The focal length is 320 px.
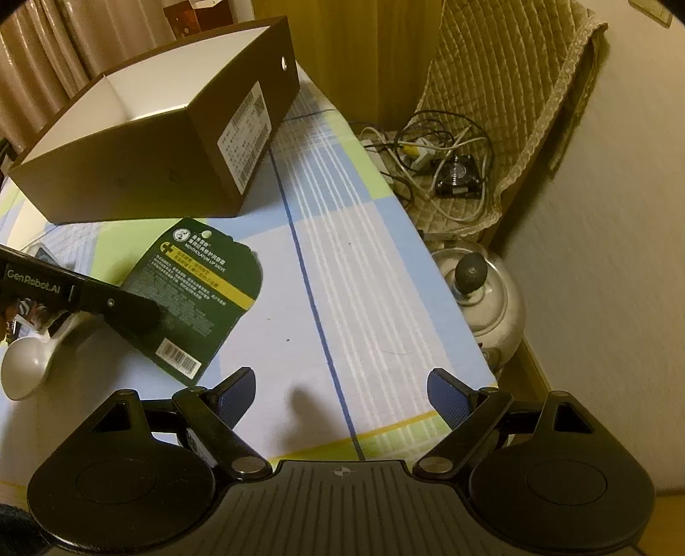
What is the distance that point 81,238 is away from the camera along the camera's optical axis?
0.29 m

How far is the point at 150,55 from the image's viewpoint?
1.007 feet

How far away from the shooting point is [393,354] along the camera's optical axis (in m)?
0.20

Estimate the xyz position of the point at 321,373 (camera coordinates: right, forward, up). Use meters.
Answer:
(-0.013, 0.198, -0.050)

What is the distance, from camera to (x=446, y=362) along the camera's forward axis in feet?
0.64

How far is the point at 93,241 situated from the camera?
284 millimetres

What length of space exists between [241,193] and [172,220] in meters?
0.08

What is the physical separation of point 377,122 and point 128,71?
74.4cm

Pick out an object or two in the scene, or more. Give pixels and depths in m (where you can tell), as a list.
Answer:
- desk [367, 273]: 0.230 m
- kettle [483, 294]: 0.387 m
- white spoon [30, 364]
- brown cardboard box [141, 170]: 0.218 m

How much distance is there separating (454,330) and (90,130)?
0.57 metres

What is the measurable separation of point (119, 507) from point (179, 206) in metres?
0.28

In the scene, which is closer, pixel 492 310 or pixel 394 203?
pixel 394 203

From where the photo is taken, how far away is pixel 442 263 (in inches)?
16.05

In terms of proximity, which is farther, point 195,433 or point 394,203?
point 394,203

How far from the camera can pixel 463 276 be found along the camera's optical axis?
0.35 metres

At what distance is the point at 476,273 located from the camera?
350 millimetres

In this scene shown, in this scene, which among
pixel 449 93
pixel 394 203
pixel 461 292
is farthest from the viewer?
pixel 449 93

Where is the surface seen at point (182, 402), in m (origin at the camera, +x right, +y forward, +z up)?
(-0.046, 0.080, -0.031)
